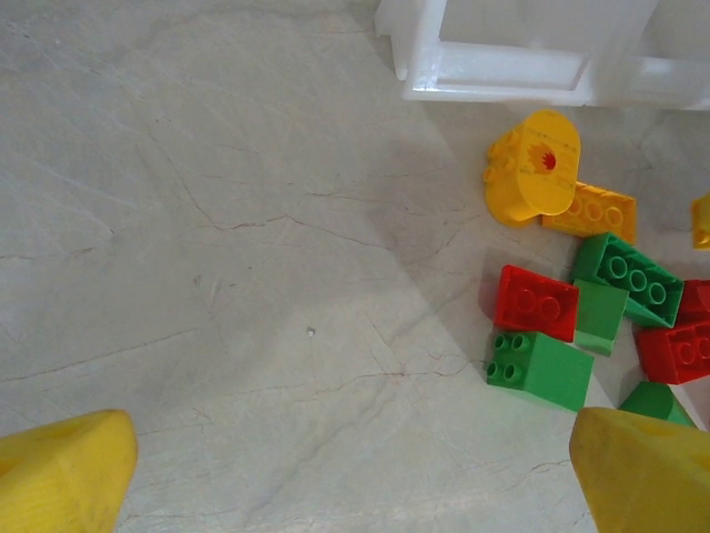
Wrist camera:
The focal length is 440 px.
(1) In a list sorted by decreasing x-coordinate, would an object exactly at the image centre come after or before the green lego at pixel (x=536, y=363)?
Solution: after
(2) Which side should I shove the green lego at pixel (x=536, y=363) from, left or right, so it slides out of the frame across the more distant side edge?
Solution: right
